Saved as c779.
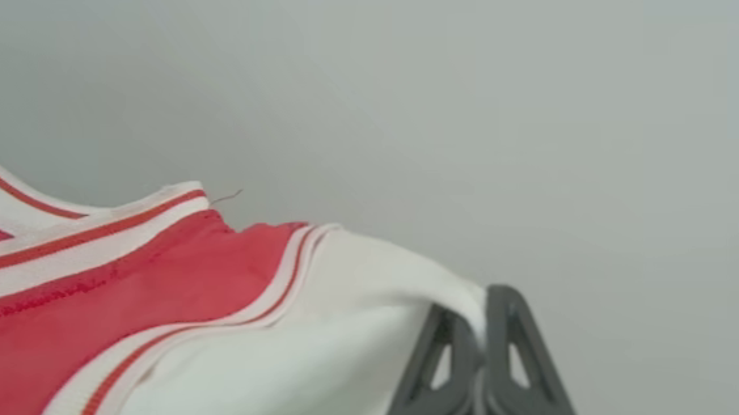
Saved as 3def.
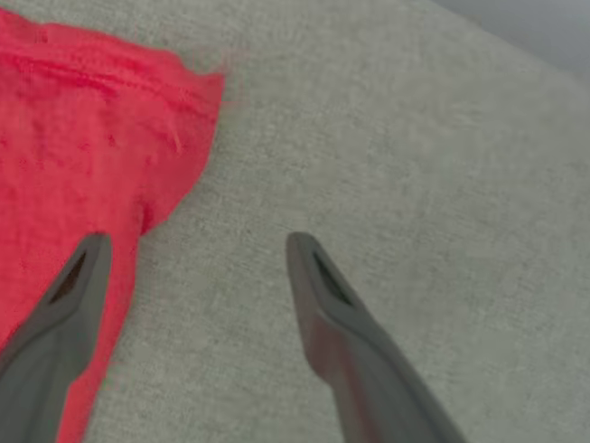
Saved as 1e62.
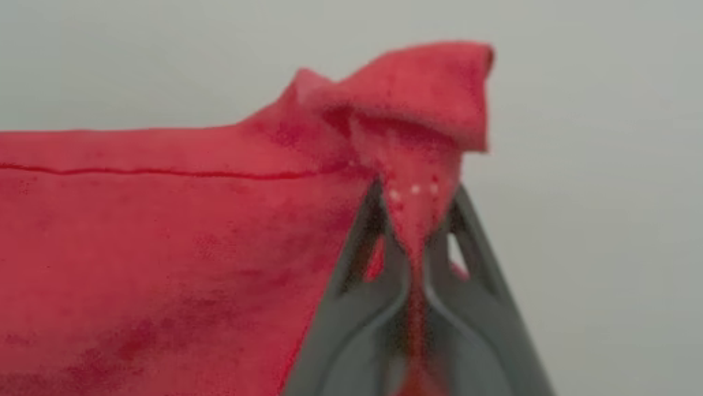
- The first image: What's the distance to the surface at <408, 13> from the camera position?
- Along the camera's viewing axis, the surface at <408, 13> is 43.9 cm out.
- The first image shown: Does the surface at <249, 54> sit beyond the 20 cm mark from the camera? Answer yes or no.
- Yes
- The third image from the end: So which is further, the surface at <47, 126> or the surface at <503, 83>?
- Between the surface at <47, 126> and the surface at <503, 83>, the greater distance from the camera belongs to the surface at <47, 126>.
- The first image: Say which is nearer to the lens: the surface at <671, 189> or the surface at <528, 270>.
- Between the surface at <671, 189> and the surface at <528, 270>, the one that comes first in depth is the surface at <671, 189>.
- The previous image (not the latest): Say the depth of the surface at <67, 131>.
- The range from the camera to the surface at <67, 131> is 14.5 cm.
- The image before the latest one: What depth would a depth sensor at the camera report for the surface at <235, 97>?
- Judging by eye, the surface at <235, 97> is 16.9 cm from the camera.
